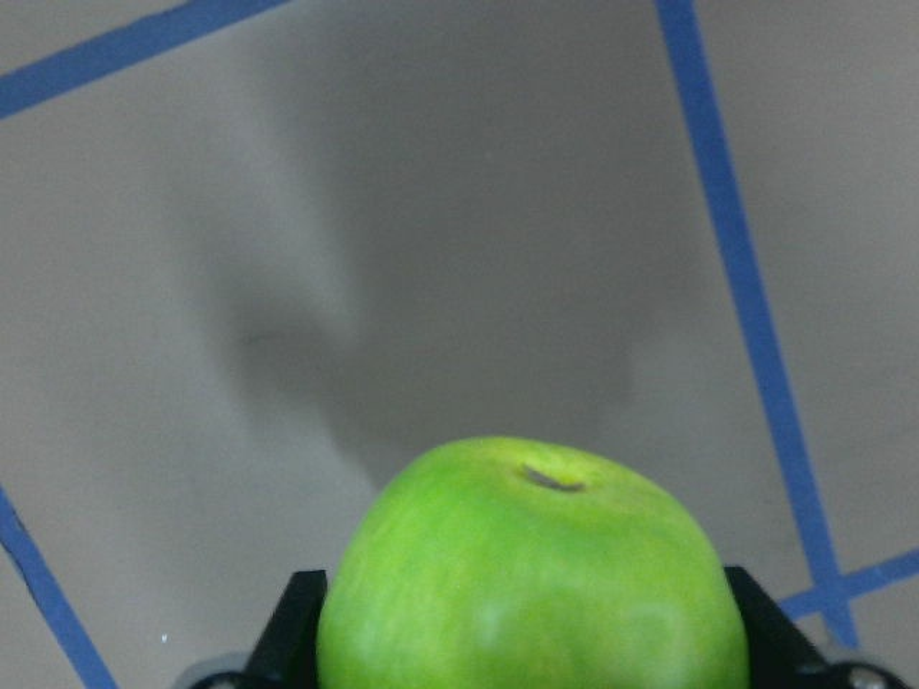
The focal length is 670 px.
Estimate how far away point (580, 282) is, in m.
0.20
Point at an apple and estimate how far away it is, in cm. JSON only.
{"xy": [514, 563], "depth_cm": 12.9}
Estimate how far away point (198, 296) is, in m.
0.19
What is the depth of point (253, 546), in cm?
21.0
